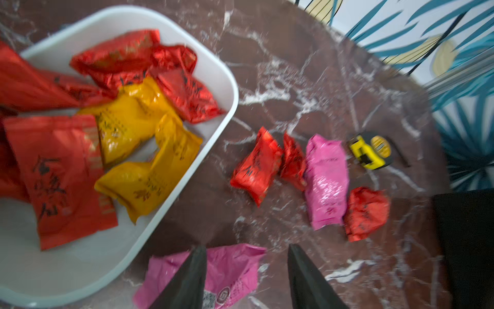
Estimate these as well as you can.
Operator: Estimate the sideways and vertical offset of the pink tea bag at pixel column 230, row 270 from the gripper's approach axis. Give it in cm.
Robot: 1.6 cm to the left, then 8.2 cm down
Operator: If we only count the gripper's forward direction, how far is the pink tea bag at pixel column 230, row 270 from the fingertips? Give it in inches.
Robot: 1.5 in
